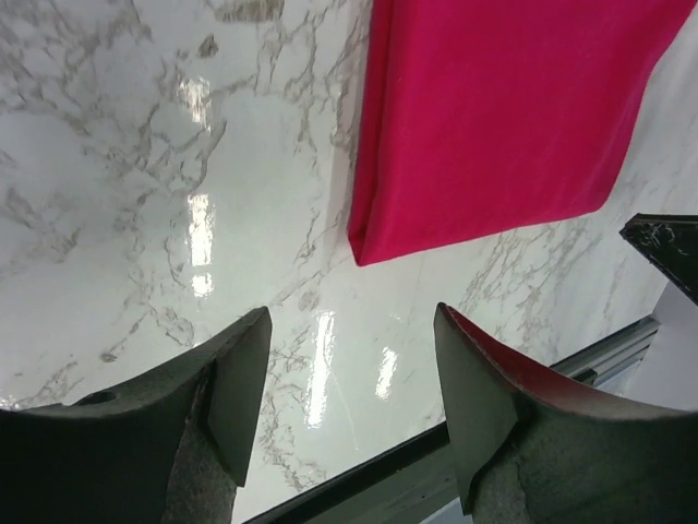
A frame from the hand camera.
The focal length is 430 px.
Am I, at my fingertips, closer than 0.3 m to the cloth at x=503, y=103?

Yes

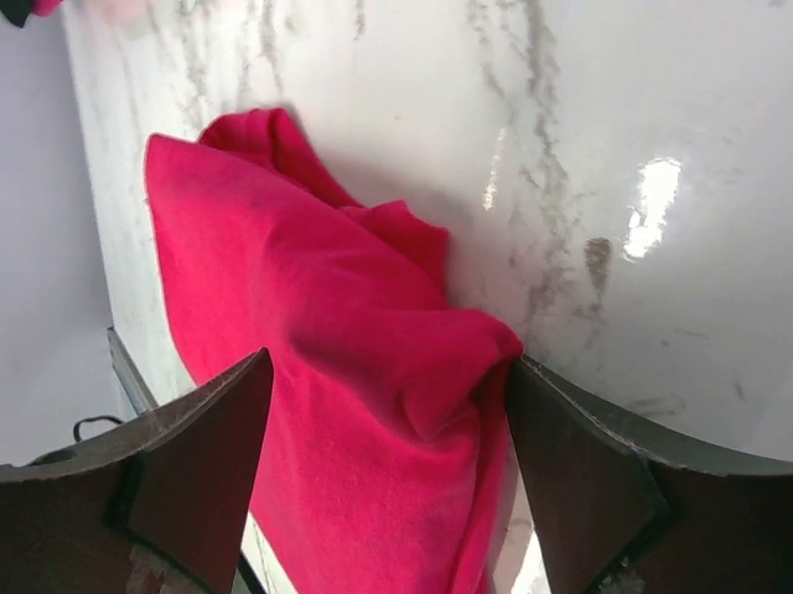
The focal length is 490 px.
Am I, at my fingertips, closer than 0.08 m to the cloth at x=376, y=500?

Yes

